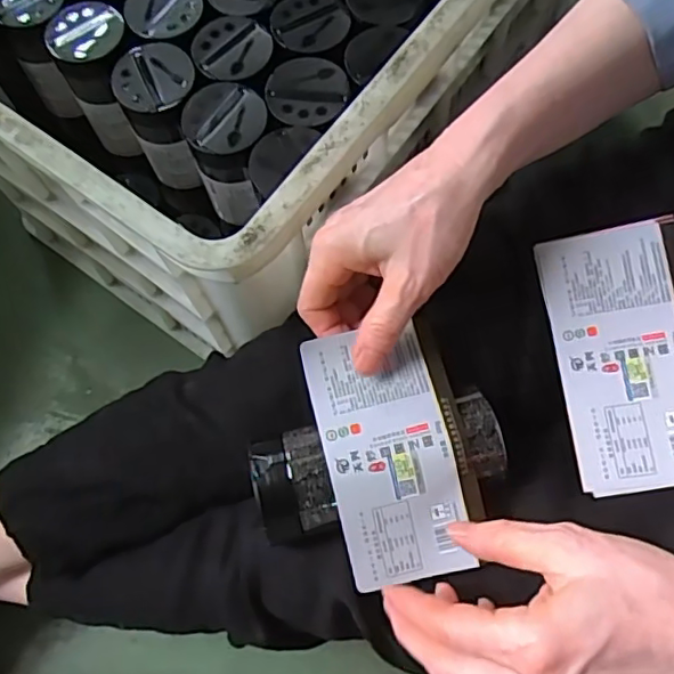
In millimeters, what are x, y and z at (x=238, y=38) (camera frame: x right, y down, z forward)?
(-75, -230, 493)

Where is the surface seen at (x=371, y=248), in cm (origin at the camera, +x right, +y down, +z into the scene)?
(1.9, -4.9, 35.6)

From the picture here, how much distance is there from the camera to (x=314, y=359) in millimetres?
387

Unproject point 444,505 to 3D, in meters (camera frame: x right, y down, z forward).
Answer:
(0.061, 0.096, 0.378)

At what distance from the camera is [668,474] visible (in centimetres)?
38.7

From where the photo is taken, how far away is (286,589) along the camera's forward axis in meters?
0.409

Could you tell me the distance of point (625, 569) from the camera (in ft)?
0.972

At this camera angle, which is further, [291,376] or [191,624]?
[191,624]

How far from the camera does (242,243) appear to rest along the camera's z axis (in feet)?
1.201

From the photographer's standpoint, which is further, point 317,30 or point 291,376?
point 317,30

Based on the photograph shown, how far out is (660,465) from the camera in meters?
0.388

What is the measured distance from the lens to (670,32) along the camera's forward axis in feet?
1.125

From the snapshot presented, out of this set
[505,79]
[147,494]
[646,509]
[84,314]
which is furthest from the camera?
[84,314]

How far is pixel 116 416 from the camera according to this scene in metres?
0.474

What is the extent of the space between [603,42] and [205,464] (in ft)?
1.137

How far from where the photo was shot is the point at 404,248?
346 millimetres

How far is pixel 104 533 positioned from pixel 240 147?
0.950 ft

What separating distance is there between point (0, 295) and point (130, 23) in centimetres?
38.5

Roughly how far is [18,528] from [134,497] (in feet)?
0.292

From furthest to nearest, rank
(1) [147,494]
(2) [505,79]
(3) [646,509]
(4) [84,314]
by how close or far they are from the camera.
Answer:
1. (4) [84,314]
2. (1) [147,494]
3. (3) [646,509]
4. (2) [505,79]

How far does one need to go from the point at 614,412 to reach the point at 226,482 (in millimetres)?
253

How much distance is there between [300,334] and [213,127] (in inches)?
7.10
